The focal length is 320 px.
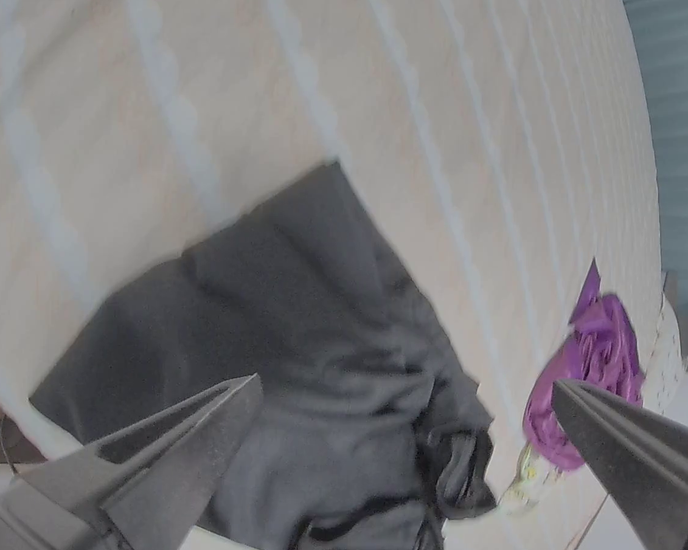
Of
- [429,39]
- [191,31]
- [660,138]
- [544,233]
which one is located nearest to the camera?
[191,31]

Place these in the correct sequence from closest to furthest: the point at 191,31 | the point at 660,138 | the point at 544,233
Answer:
the point at 191,31, the point at 544,233, the point at 660,138

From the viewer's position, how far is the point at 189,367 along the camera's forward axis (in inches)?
5.91

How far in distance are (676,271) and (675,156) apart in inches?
25.31

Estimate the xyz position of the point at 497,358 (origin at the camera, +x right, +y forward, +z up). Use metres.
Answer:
(0.156, 0.303, -0.091)

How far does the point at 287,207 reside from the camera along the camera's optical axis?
16.2 centimetres

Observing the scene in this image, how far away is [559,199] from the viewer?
1.083 ft

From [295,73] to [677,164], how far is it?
1620 mm

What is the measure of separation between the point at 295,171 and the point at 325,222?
34mm

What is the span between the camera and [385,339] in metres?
0.199

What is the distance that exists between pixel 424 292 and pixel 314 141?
0.401ft

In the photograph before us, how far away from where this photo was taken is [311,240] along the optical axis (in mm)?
171

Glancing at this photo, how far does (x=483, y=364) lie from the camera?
11.47 inches

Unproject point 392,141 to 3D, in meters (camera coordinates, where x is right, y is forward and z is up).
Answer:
(0.031, 0.201, 0.090)

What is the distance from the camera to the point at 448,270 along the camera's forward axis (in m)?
0.246

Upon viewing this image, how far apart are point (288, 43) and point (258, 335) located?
164 millimetres

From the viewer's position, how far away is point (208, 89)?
0.470ft

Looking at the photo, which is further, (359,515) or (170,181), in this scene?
(359,515)

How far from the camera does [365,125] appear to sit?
190 mm

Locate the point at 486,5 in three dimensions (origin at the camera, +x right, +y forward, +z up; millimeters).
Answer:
(133, 223, 269)

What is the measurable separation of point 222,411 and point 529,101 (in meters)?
0.377

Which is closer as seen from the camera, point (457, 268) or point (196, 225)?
point (196, 225)

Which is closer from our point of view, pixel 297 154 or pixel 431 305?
pixel 297 154
